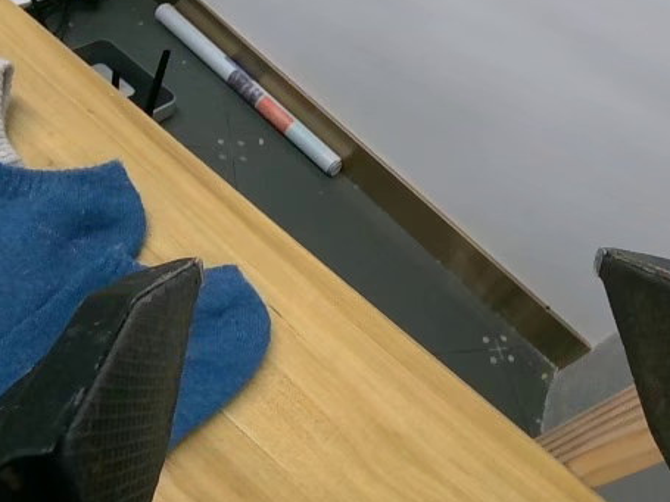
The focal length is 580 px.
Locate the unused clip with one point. not in view
I'd like the distance from the camera to the spot at pixel [302, 124]. (in centimeters) Number only. 127.8
Any blue socks in view? yes
